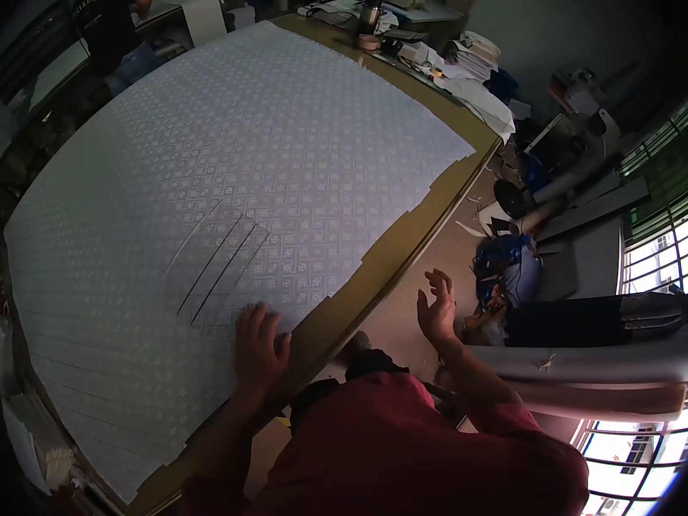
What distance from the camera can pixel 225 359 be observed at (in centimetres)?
45.3

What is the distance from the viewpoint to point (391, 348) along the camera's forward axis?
1.35 meters

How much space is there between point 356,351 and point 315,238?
0.91 m

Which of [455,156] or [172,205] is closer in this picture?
[172,205]

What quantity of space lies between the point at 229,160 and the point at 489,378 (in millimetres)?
725

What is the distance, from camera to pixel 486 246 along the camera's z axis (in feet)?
5.60

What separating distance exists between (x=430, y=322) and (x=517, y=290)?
130.8cm

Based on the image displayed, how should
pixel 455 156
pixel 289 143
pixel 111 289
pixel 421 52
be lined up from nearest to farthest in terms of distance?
pixel 111 289
pixel 289 143
pixel 455 156
pixel 421 52

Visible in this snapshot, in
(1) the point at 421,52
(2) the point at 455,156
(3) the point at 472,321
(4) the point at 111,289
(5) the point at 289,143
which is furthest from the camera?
(3) the point at 472,321

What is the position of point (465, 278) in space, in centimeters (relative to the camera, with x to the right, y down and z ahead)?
(81.9, 13.8, 164.2)

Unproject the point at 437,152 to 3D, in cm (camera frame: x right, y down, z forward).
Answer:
(27.7, -31.2, 70.4)

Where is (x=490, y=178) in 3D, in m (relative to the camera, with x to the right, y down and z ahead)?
(1.323, -0.709, 2.038)

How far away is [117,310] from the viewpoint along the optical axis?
1.397 ft

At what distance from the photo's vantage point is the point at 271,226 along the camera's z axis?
55.0 cm

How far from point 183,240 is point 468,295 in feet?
5.35

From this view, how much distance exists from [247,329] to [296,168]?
0.39 m

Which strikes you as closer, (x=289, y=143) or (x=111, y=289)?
(x=111, y=289)

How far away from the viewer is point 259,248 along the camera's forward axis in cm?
53.3

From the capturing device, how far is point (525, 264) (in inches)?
57.24

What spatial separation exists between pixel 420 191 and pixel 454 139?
28.8cm

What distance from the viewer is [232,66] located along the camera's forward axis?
696 mm

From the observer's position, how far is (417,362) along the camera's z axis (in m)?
1.37

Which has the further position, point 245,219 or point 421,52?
point 421,52
